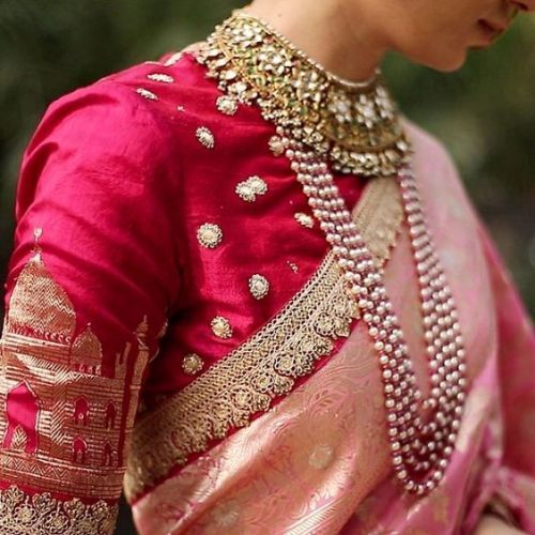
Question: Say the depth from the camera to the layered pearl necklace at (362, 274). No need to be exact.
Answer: 1.3 m

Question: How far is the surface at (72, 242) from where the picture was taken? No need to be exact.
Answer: 1.2 m

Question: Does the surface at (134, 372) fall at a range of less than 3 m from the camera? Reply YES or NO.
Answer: YES

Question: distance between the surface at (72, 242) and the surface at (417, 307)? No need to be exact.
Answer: 0.3 m

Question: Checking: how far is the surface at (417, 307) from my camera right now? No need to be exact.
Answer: 1.4 m

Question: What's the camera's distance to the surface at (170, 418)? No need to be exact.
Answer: 1.3 m

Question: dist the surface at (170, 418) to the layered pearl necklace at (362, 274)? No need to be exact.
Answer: 0.2 m

